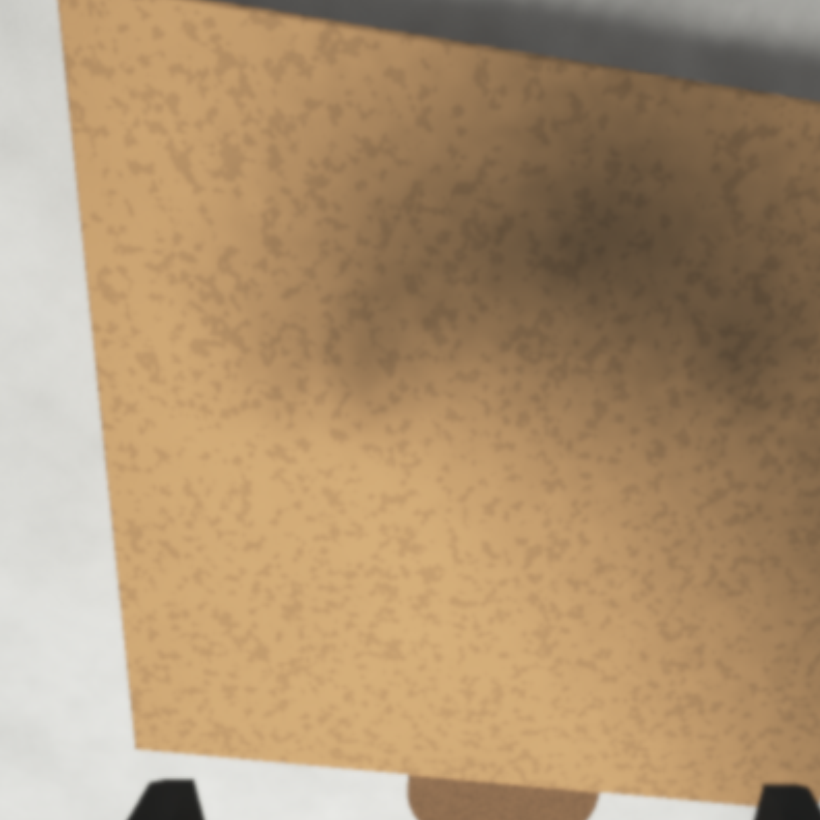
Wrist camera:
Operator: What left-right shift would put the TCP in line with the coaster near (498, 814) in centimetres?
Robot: Right: 0.7 cm.
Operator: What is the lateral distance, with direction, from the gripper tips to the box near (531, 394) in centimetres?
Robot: Right: 1.3 cm.
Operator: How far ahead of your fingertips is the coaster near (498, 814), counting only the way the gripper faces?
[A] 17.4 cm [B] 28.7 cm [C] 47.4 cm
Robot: A
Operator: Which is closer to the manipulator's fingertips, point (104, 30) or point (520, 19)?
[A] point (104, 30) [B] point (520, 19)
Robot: A
